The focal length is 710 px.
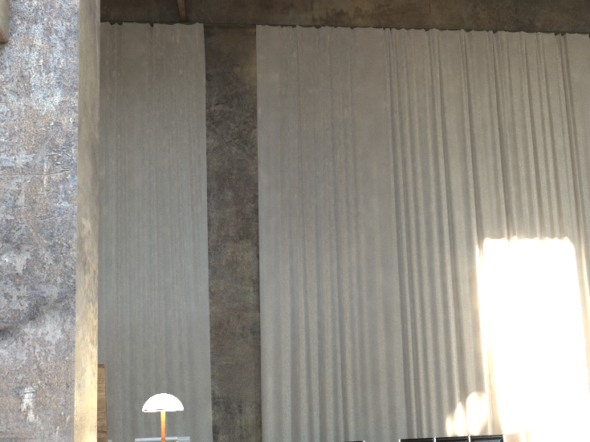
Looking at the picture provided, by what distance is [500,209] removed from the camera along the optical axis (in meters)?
13.3

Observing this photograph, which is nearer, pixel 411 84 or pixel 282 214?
pixel 282 214

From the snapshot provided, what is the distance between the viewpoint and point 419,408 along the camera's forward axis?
1212cm

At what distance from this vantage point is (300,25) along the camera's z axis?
1422cm

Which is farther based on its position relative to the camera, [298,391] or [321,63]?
[321,63]

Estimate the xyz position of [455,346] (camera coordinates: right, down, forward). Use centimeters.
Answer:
(293, 229, 1259)

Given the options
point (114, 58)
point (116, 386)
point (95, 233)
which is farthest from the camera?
point (114, 58)

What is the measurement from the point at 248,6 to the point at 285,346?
668 centimetres

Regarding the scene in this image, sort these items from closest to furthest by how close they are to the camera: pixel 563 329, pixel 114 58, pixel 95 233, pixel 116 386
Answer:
1. pixel 95 233
2. pixel 116 386
3. pixel 563 329
4. pixel 114 58

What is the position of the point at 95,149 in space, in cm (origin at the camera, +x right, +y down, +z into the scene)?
(-128, -45, 471)

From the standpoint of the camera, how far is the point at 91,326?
4.33m

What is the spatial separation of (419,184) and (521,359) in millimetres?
3757

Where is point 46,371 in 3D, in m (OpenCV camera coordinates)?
(-1.34, 0.82, 3.81)

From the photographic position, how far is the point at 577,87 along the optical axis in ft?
46.7

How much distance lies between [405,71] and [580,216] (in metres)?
4.36

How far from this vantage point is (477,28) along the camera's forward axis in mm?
14630

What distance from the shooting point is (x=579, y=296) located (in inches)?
511

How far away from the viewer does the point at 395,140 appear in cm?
1357

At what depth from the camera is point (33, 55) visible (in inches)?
171

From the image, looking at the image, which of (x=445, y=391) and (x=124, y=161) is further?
(x=124, y=161)

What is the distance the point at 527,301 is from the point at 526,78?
448 centimetres

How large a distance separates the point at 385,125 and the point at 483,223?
262 cm

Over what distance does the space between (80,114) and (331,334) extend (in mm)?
8780
